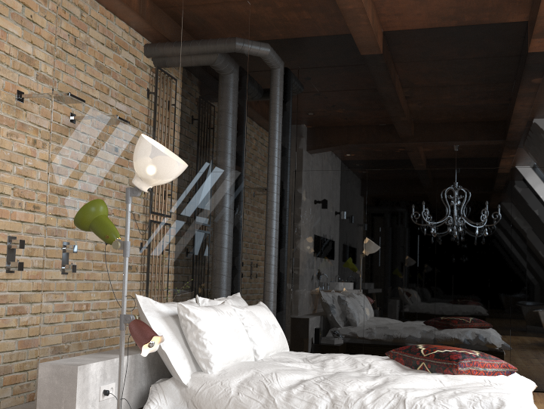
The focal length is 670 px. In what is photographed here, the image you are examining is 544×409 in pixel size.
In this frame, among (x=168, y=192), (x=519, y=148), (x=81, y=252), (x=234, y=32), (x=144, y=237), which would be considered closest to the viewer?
(x=81, y=252)

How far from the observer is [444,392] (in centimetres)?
322

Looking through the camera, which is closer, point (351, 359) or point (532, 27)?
point (351, 359)

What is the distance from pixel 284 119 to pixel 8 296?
335 cm

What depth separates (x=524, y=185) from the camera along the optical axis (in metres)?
6.09

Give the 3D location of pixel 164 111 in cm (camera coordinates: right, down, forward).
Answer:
(-70, -60, 438)

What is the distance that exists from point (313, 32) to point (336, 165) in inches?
53.0

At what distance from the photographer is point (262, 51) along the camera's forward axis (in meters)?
6.22

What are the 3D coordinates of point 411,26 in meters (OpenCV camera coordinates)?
(1.34, -1.69, 6.49)

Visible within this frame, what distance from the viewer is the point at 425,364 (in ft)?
13.3

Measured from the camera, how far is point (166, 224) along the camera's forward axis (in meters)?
4.39

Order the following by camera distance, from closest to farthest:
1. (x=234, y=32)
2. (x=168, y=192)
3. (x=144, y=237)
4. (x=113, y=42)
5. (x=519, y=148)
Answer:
(x=113, y=42), (x=144, y=237), (x=168, y=192), (x=234, y=32), (x=519, y=148)

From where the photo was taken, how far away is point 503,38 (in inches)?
248

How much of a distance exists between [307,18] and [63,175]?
372cm

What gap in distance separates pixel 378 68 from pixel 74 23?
12.5 feet

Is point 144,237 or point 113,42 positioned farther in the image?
point 144,237

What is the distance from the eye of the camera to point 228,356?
3.67 metres

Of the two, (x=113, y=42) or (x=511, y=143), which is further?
(x=511, y=143)

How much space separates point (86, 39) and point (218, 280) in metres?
2.37

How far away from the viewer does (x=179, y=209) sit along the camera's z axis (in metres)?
4.60

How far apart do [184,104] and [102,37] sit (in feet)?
3.58

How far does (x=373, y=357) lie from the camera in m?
4.39

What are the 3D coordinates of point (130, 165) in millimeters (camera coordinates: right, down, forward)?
(-828, -225, 3939)
